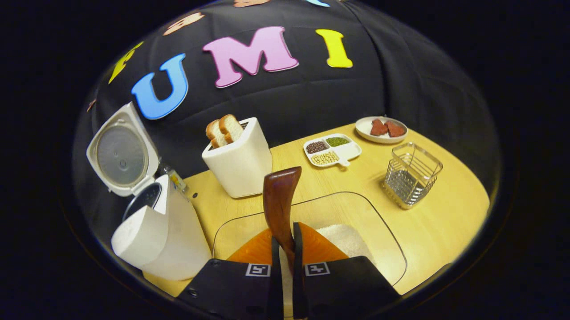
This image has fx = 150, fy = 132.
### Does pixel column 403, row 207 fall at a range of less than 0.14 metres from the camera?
Nope.

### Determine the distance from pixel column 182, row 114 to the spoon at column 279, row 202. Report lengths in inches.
26.0 inches.

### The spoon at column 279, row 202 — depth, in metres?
0.089 metres.

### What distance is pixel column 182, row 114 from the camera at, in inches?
18.8 inches.

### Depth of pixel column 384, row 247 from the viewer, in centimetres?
15.3 centimetres.

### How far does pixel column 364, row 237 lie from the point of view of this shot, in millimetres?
189 millimetres.

